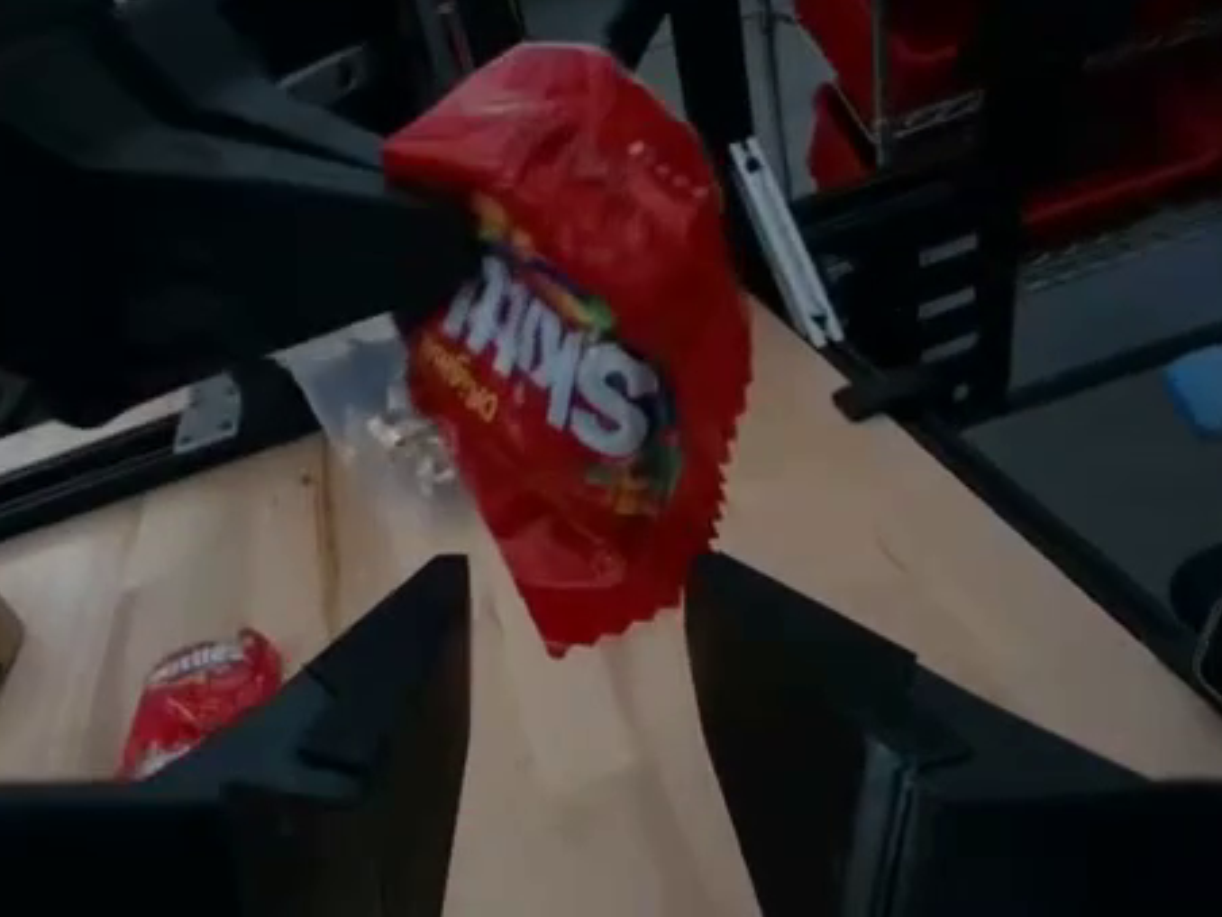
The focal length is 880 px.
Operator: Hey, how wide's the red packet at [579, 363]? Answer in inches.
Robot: ~1.9 inches.
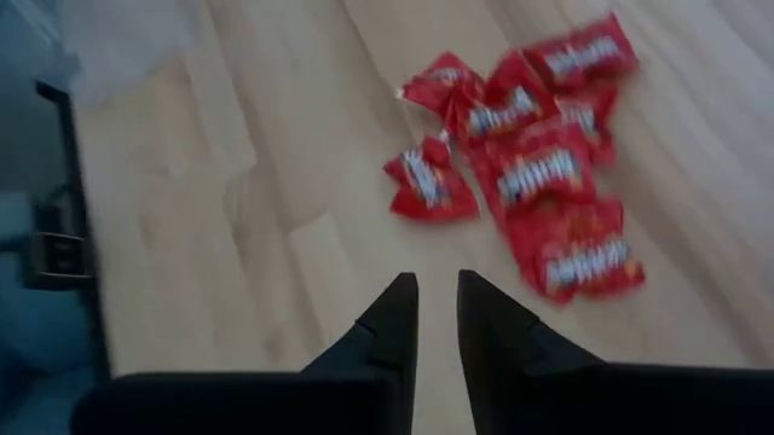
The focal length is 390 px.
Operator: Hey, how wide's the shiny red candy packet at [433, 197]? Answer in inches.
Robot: ~2.4 inches.
